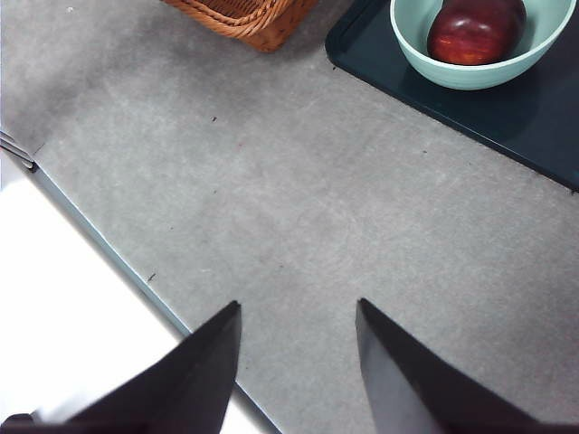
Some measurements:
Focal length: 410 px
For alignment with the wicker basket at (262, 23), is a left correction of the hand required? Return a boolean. true
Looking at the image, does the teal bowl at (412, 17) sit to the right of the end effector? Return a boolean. true
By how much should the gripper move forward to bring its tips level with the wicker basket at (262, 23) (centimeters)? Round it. About 27 centimeters, forward only.
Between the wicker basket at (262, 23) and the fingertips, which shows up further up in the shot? The wicker basket at (262, 23) is further up in the shot.
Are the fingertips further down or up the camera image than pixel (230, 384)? In the camera image, the fingertips appear further up.
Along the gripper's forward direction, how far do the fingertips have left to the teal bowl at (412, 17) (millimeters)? Close to 248 millimeters.
